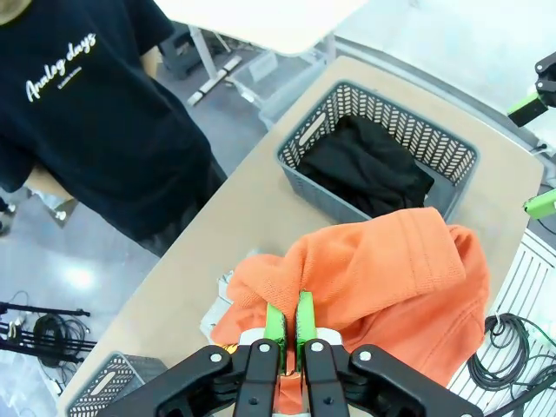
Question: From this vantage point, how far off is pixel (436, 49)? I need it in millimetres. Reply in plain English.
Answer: Relative to the camera, pixel (436, 49) sits at a depth of 1482 millimetres.

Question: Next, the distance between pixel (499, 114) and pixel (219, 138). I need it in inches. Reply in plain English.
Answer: The Euclidean distance from pixel (499, 114) to pixel (219, 138) measures 67.3 inches.

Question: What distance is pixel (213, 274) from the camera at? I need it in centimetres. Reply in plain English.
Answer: Relative to the camera, pixel (213, 274) sits at a depth of 60.1 centimetres.

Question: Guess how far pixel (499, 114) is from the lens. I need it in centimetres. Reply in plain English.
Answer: Pixel (499, 114) sits 147.2 centimetres from the camera.

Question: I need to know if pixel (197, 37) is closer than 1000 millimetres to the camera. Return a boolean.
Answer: false

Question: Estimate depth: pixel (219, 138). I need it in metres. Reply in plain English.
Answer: The distance between the lens and pixel (219, 138) is 1.866 metres.

